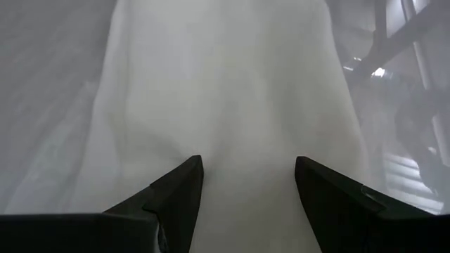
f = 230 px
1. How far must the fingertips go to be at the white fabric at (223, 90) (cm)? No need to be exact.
5 cm
